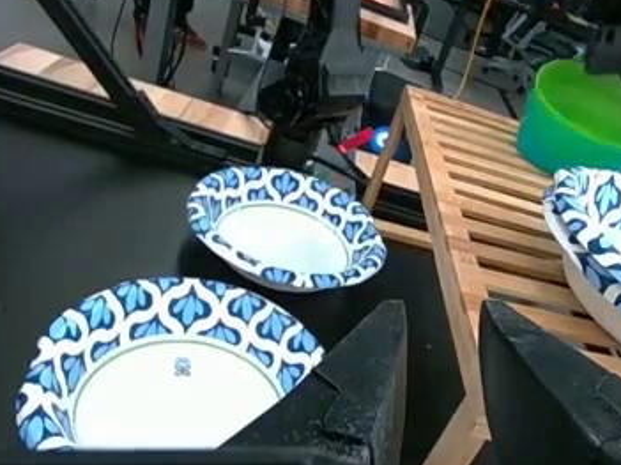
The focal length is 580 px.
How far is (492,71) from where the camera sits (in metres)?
4.179

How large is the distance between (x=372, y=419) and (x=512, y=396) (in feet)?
0.095

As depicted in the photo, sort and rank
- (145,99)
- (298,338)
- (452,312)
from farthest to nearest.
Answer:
1. (145,99)
2. (298,338)
3. (452,312)

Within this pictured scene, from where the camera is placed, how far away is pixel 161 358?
0.420m

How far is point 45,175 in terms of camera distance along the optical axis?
571 mm

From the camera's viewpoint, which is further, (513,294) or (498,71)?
(498,71)

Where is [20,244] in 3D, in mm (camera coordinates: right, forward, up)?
(-222, 485, -10)

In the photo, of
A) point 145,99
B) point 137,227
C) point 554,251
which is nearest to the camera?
point 554,251

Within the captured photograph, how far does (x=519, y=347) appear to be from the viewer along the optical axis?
0.080 meters

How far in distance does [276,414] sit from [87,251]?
46.7 cm

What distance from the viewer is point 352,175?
0.692 meters

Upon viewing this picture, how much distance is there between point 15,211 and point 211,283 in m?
0.195

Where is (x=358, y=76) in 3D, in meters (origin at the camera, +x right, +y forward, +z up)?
(0.051, 0.602, 0.162)

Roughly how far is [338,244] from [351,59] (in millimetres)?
189

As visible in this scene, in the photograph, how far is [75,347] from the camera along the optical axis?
1.224ft

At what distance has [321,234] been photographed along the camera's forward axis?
1.957ft

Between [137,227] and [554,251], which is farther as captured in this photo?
[137,227]

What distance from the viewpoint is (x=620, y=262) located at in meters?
0.255

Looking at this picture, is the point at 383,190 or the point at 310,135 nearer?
the point at 310,135

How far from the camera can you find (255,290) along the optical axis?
0.514m

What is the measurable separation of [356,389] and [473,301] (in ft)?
0.768

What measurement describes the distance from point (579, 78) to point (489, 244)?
0.753 feet

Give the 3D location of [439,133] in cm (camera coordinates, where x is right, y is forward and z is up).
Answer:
(11.0, 48.0, 8.4)
